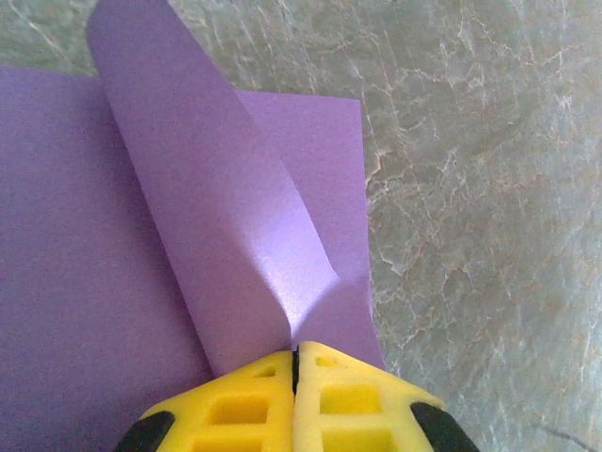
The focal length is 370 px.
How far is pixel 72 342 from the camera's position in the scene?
0.065 metres

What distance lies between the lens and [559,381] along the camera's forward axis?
235 mm

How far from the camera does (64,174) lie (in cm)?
6.3

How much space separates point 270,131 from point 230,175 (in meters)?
0.026

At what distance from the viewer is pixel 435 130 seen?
143 millimetres

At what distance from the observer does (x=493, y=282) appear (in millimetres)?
174

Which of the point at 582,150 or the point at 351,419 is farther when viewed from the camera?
the point at 582,150

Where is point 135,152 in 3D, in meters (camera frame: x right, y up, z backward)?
(-0.028, 0.013, -0.065)

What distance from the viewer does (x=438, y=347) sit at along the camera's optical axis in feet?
0.468

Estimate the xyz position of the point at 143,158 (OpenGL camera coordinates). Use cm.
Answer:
(-2.7, 1.2, -6.5)

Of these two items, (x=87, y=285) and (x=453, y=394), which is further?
(x=453, y=394)

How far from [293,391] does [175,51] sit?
0.064 metres

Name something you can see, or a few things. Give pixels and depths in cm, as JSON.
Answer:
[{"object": "paper", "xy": [75, 235], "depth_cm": 6.5}]

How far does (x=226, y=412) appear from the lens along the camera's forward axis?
6.7 centimetres

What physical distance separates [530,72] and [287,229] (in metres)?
0.207

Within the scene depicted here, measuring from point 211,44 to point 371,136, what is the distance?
0.057 m

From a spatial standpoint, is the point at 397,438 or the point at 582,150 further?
the point at 582,150

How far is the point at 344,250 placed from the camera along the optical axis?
0.108m
